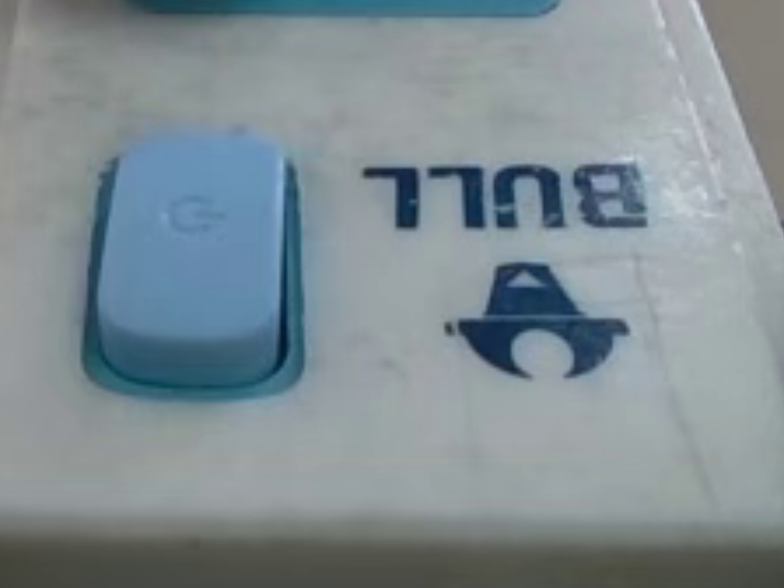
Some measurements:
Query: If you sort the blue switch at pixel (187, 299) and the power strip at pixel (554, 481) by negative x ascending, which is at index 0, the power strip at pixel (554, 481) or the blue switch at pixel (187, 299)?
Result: The power strip.
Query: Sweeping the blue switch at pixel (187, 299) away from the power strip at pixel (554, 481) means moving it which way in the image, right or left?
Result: Left.
